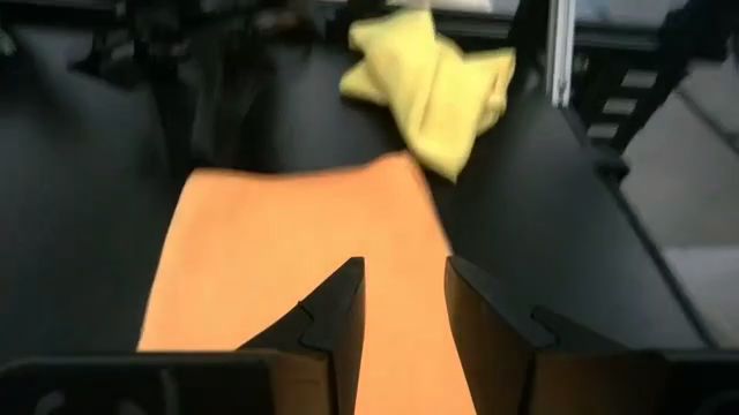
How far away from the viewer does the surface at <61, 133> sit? Around 302 mm.
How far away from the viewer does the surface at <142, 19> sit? Around 241 mm.
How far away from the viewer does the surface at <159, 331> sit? Around 210 mm.
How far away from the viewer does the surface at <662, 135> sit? Around 1794 mm.
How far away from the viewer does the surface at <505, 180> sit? Around 312 mm.
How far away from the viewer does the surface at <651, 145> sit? Around 1738 mm.
